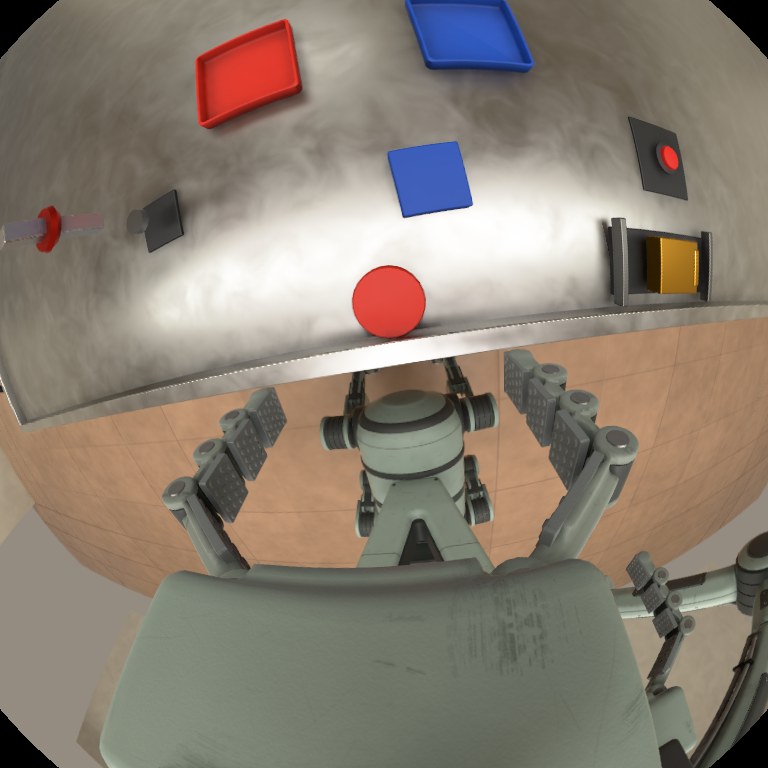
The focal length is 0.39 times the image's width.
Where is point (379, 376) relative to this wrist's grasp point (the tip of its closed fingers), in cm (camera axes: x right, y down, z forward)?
(-2.1, -3.4, 114.3)

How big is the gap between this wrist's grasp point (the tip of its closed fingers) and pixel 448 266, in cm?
18.4

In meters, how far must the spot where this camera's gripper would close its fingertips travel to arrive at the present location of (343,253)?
0.186

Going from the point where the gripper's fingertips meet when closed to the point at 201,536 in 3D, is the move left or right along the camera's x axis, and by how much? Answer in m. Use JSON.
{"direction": "left", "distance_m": 0.054}

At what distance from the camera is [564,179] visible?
227mm

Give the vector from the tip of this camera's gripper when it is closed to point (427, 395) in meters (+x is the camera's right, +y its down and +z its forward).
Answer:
(0.096, 0.024, 0.533)

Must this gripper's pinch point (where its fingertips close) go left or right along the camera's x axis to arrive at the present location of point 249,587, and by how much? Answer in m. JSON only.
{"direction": "left", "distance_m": 0.025}

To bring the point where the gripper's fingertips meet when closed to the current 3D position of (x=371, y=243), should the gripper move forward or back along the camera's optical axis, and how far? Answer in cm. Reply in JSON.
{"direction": "forward", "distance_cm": 12.1}

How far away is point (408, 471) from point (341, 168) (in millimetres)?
597

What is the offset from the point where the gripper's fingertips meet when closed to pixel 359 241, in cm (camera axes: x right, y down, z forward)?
(-2.6, -14.0, 12.1)

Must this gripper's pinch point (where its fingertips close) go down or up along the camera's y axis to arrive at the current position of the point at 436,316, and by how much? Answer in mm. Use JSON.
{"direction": "up", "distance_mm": 71}

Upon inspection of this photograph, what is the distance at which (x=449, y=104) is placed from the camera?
20.3 cm

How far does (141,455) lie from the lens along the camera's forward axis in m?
1.602

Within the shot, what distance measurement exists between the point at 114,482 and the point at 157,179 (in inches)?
110.57

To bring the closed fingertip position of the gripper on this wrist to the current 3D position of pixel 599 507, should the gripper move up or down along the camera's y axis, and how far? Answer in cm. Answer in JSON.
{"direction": "down", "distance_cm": 2.9}

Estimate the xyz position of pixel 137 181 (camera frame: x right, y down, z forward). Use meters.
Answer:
(-0.307, -0.252, 0.227)

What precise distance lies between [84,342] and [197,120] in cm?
38.0

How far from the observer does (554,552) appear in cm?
5.3

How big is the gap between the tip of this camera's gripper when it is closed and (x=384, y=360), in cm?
14.3

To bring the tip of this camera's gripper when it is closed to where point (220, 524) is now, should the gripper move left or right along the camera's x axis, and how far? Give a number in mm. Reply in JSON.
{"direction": "left", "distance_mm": 64}
